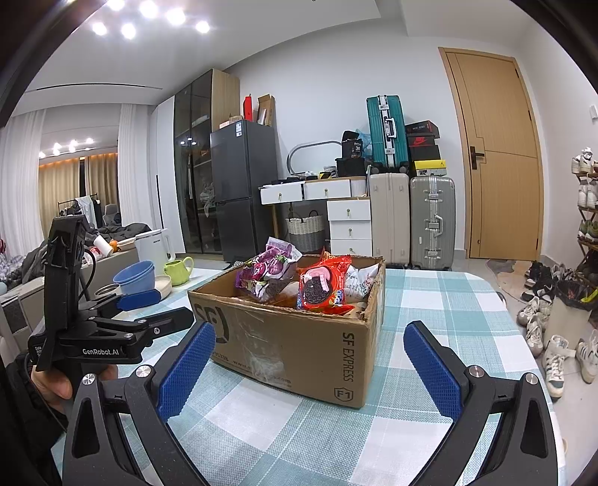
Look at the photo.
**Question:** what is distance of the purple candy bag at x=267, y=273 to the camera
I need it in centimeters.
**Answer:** 25.1 cm

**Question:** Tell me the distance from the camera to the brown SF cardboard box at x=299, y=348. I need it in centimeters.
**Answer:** 17.6 cm

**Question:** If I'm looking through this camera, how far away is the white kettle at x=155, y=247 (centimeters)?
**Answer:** 83.0 cm

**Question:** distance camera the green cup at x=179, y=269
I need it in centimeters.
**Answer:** 80.7 cm

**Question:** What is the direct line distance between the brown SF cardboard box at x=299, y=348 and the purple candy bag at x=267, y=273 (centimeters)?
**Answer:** 10.1 cm

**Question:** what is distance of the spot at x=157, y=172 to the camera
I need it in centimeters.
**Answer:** 258.7 cm

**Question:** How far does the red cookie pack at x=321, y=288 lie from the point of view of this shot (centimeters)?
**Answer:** 22.2 cm

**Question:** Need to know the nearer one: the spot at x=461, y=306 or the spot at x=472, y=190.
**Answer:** The spot at x=461, y=306

